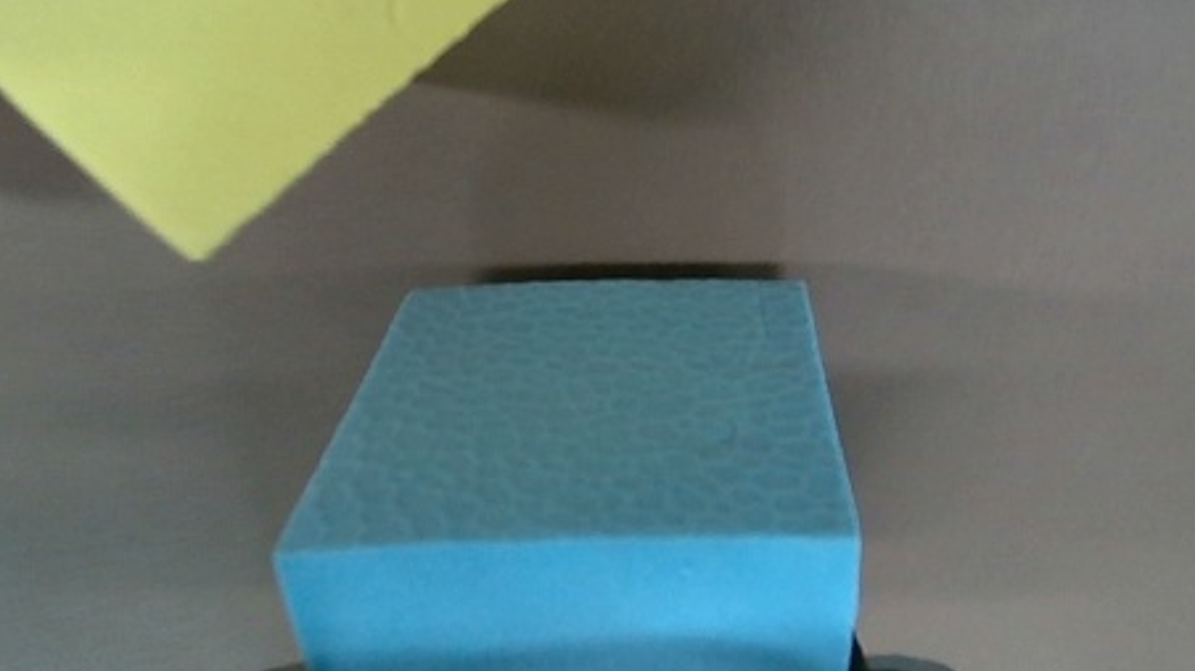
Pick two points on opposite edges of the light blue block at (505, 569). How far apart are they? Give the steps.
Physical size ~ 5.8 cm
Opposite edges: (278, 569), (857, 569)
Size in pixels = 857 - 278 = 579 px
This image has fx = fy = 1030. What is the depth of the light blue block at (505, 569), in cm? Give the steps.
Distance = focal length * physical size / size in pixels = 1030 * 5.8 / 579 = 10.3 cm
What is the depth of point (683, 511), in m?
0.104
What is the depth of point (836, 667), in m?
0.107
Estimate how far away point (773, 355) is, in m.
0.131
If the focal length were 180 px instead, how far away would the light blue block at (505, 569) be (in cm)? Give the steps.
Distance = focal length * physical size / size in pixels = 180 * 5.8 / 579 = 1.8 cm
